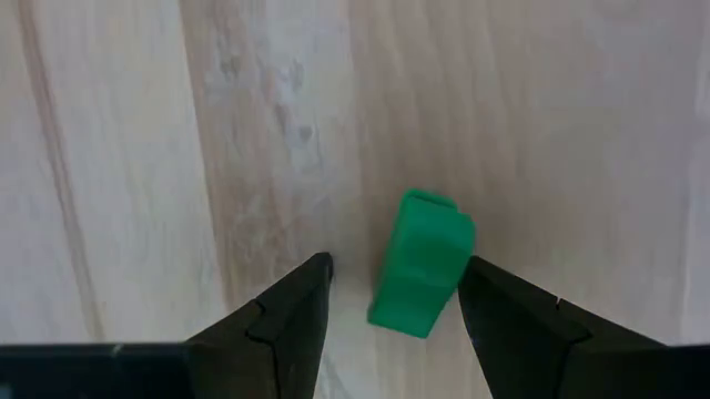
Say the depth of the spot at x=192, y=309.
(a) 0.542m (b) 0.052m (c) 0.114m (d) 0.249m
(c)
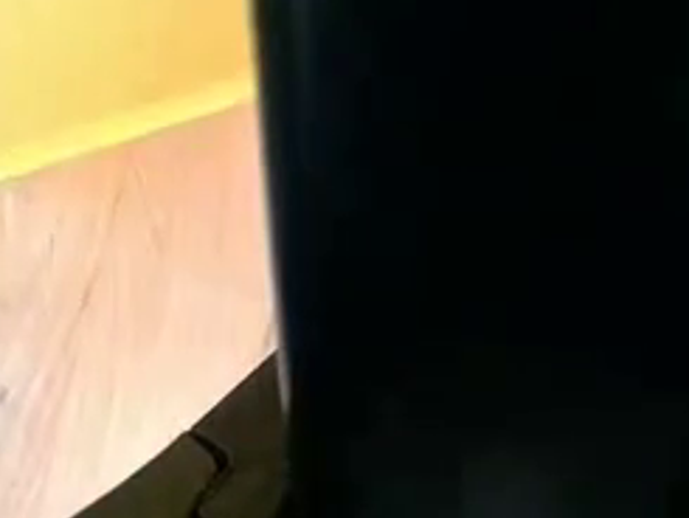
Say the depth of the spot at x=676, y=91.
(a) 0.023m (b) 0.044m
(b)
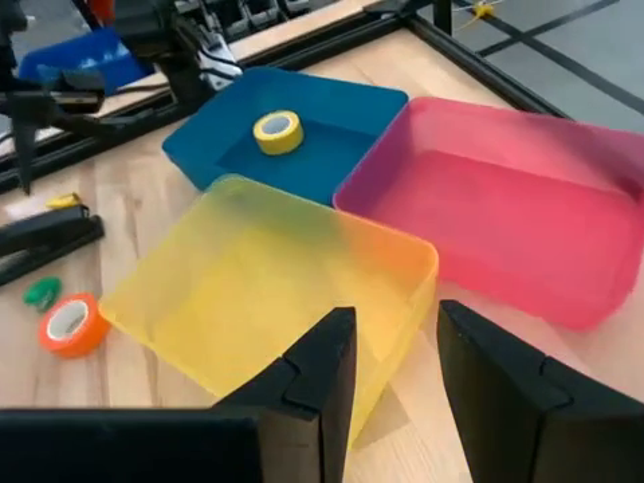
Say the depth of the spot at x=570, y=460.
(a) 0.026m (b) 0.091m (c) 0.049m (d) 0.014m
(c)
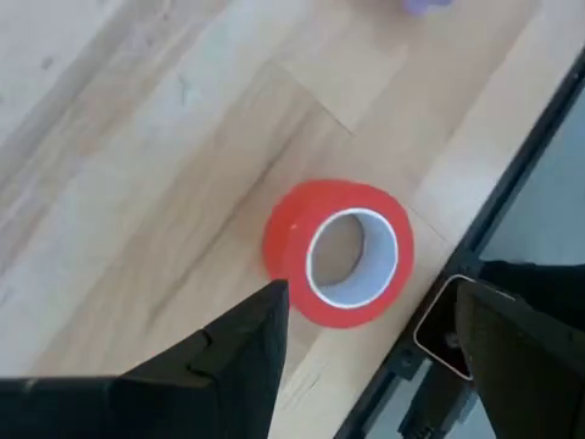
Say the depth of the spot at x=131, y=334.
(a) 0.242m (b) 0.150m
(b)
